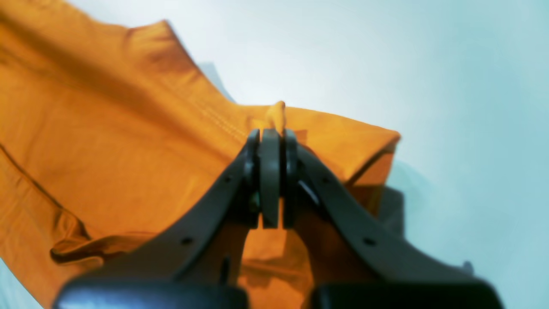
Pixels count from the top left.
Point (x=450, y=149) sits 16 cm from the camera.
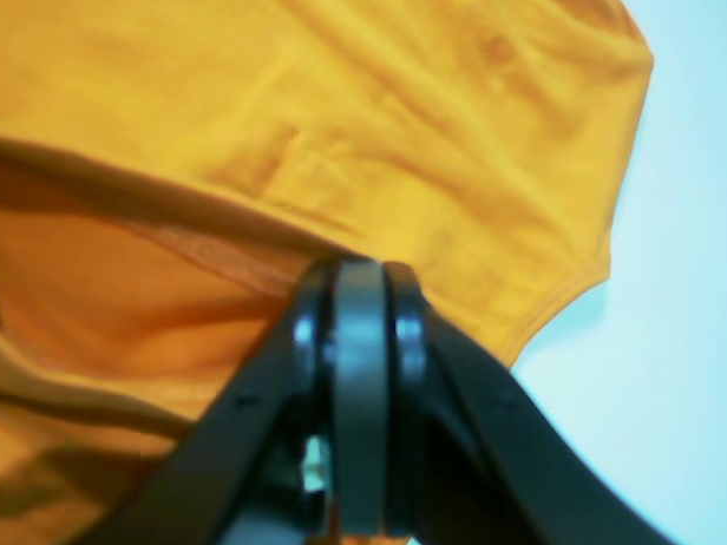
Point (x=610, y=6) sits 25 cm from the camera.
